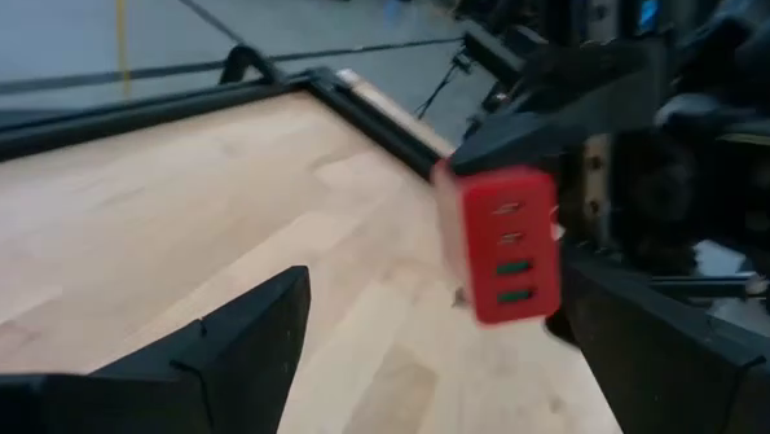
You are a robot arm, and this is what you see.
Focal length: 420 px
Query: For alignment with the red charger at (498,202), what lateral step should the arm take? No need to be exact. Write numbers in words.
Result: two centimetres right
Query: How much more must the gripper move forward for its fingers to be level with the red charger at (498,202)? No need to be exact. Write numbers in words.
Result: two centimetres
